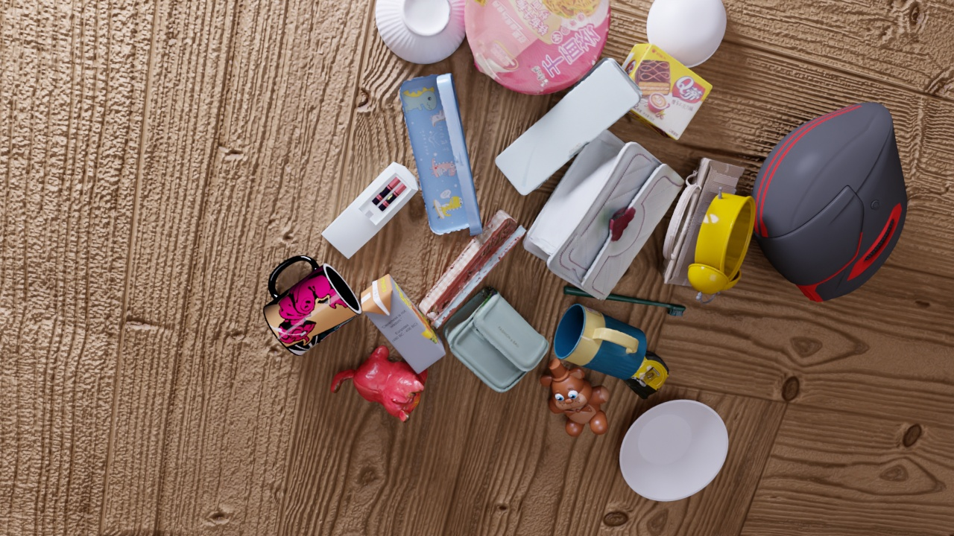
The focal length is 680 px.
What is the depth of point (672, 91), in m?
0.870
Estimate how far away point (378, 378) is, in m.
0.897
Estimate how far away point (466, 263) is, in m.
0.910
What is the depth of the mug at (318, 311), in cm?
90.8
